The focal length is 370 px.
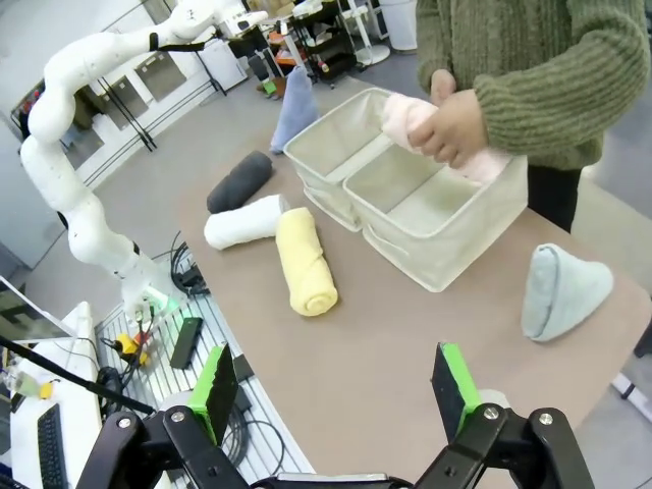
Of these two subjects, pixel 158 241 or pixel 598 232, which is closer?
pixel 598 232

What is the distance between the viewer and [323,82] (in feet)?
10.336

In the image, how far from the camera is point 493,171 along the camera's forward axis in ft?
1.696

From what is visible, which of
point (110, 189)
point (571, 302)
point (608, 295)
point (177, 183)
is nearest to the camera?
point (571, 302)

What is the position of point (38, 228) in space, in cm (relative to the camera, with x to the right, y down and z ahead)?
(-330.1, -27.8, 331.8)

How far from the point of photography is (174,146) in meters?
3.500

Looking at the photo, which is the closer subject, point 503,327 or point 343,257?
point 503,327

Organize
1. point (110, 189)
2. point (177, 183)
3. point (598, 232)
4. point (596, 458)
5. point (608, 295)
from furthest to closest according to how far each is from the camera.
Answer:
1. point (110, 189)
2. point (177, 183)
3. point (598, 232)
4. point (596, 458)
5. point (608, 295)

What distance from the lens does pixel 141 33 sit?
2.214 feet

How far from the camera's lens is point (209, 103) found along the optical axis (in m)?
3.861

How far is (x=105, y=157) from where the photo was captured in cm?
364.0

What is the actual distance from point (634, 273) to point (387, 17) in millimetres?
2804

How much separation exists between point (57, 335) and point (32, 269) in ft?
12.298

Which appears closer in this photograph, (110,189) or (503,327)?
(503,327)

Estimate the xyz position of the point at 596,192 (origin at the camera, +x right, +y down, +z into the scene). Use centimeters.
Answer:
(143.2, -32.3, 157.6)

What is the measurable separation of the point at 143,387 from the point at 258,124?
260.9 centimetres

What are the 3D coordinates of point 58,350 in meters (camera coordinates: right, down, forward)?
(-0.919, 0.336, 1.003)

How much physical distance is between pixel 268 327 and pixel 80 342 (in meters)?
0.764

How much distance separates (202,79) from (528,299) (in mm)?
4306

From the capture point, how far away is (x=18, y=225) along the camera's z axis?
313.8 centimetres

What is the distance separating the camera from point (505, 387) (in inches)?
18.96

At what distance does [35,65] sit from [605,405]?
497.5 cm

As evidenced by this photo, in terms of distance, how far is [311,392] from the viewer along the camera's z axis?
1.944 feet
